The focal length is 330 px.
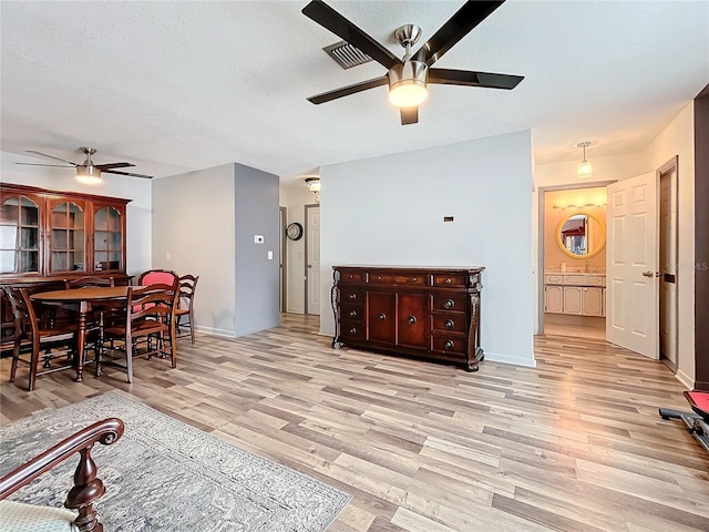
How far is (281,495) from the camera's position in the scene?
163 centimetres

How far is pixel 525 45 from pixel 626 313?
12.2 ft

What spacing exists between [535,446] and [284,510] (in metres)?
1.52

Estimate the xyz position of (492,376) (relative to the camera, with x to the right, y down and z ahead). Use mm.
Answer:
(1340, 1071, 3225)

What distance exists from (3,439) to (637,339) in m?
5.94

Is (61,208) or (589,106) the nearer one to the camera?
(589,106)

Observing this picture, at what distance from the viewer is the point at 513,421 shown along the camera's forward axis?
2330 millimetres

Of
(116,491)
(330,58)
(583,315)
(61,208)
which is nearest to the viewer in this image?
(116,491)

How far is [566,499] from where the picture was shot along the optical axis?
5.23 ft

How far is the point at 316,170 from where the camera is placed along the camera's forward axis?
202 inches

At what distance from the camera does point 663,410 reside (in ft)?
7.72

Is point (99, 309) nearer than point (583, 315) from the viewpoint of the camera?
Yes

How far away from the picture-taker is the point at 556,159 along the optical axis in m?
4.55

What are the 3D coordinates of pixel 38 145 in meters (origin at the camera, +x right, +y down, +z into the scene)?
(-3.68, -1.40, 3.87)

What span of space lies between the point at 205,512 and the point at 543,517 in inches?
60.5

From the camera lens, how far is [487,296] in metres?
3.73

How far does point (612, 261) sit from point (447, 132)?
9.69 ft

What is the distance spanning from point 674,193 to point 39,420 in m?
5.90

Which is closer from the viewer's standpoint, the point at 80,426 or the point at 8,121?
the point at 80,426

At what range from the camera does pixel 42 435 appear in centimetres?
218

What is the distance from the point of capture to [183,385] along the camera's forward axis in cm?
303

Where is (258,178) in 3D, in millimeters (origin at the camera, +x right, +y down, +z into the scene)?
(-1474, -1337, 5105)

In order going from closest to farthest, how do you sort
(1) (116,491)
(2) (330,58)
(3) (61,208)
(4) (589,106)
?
1. (1) (116,491)
2. (2) (330,58)
3. (4) (589,106)
4. (3) (61,208)
